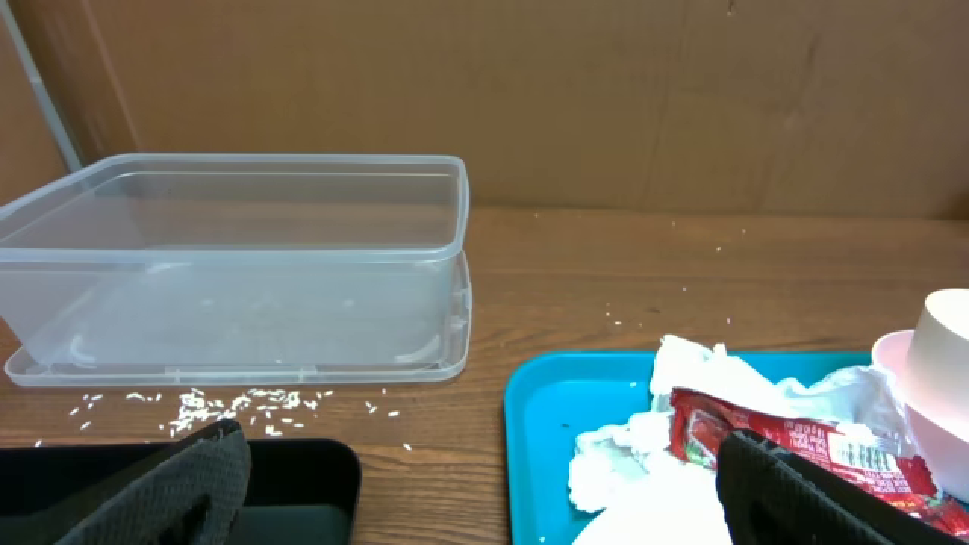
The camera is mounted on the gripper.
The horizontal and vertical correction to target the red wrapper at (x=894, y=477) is 22 centimeters right and 14 centimeters down.
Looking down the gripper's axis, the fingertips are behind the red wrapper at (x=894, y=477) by 12 centimeters.
